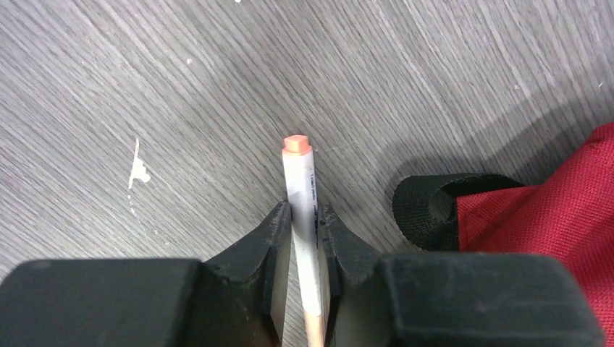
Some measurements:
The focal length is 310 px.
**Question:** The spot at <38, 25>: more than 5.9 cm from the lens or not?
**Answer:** yes

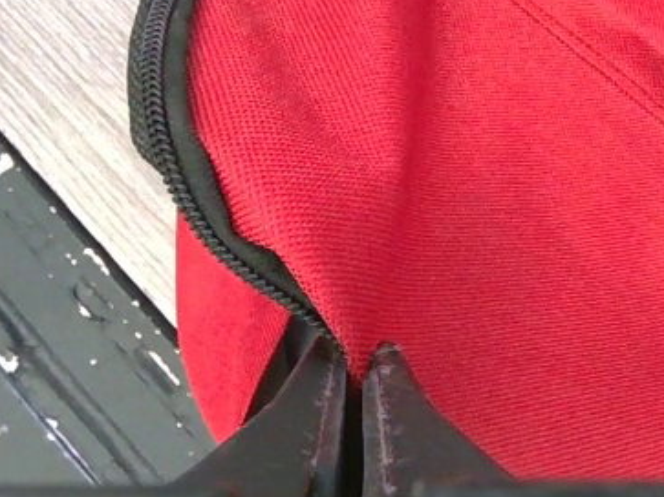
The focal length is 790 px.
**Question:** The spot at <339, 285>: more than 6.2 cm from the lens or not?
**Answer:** yes

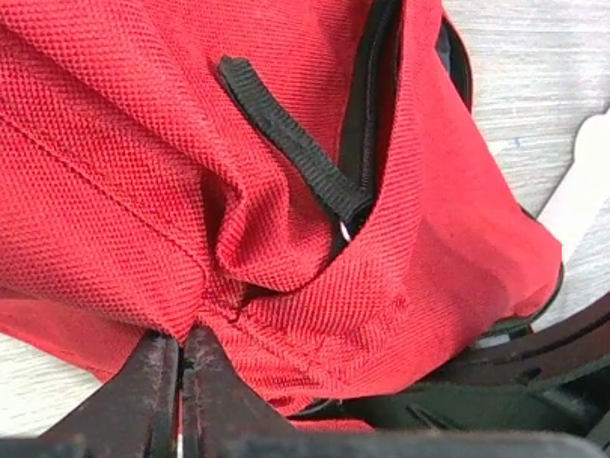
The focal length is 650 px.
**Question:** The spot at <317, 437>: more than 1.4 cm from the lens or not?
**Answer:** yes

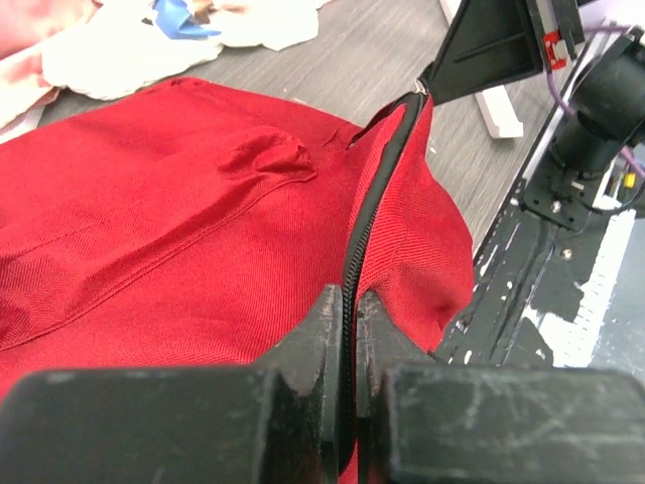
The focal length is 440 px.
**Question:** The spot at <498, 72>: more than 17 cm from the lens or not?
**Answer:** yes

